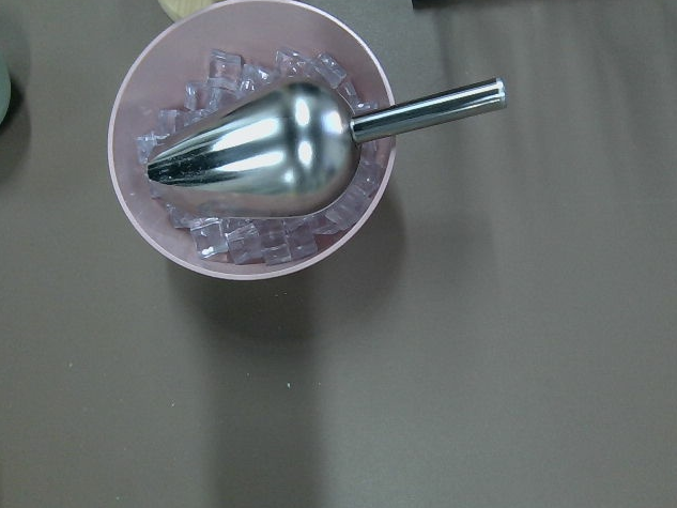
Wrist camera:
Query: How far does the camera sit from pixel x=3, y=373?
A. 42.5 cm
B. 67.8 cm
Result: A. 42.5 cm
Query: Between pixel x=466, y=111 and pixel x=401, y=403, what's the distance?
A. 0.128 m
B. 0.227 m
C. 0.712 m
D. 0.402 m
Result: B. 0.227 m
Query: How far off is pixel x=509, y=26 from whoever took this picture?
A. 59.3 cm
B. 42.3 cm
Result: B. 42.3 cm
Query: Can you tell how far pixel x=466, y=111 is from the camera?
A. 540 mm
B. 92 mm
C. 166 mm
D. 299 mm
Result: D. 299 mm
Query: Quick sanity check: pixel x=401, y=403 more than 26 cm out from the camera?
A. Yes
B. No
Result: A. Yes
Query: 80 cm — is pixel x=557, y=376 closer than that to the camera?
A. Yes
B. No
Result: A. Yes
